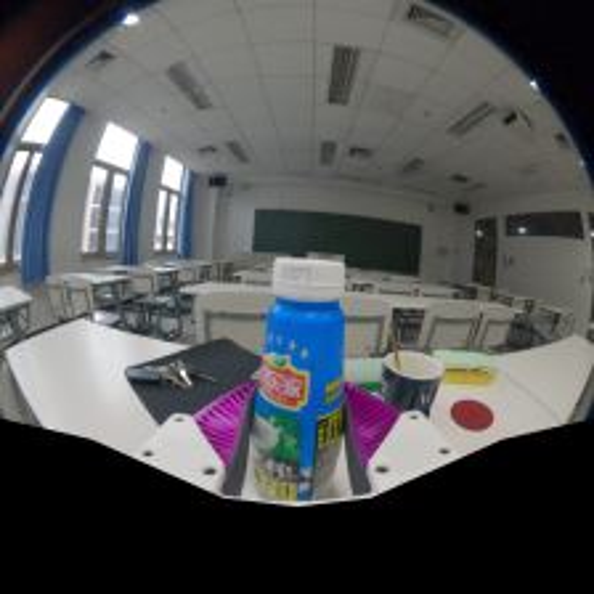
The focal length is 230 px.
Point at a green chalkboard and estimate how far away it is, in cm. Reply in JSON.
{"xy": [375, 245], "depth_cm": 486.5}
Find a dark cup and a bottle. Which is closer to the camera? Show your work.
Dark cup: pixel (415, 385), depth ~ 20.6 cm
Bottle: pixel (298, 425), depth ~ 11.0 cm
Comparison: 11.0 < 20.6
Closer to the camera: bottle
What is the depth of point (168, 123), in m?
2.21
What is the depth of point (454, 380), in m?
0.35
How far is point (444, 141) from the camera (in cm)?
226.2
